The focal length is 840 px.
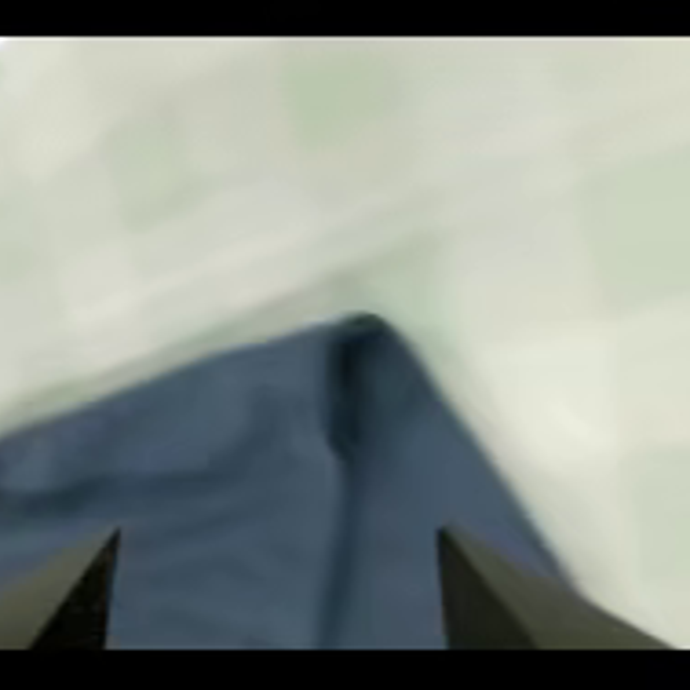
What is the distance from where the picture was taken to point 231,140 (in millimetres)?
284

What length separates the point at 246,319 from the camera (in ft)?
0.954

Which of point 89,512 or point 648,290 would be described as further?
point 89,512

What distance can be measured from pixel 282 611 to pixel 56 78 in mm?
218

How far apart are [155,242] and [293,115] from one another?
0.072 m

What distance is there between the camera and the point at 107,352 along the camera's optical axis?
0.320 meters

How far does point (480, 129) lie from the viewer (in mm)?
248

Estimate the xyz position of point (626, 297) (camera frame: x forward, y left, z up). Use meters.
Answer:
(0.239, -0.077, 0.013)

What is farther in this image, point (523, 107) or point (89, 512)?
point (89, 512)

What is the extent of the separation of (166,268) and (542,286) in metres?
0.136

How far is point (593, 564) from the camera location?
0.835ft

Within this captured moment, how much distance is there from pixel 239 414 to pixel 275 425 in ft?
0.050

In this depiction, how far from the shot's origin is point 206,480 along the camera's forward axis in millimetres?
310

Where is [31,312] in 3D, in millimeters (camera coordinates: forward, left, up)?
(339, 130, 14)

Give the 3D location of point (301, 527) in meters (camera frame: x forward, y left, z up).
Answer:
(0.296, 0.016, -0.065)

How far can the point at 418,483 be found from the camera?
0.275m

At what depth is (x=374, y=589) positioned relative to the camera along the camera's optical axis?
289 mm

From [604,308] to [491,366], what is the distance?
3.7cm

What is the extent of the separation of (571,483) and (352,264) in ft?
0.313

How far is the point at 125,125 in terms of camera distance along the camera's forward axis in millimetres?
303
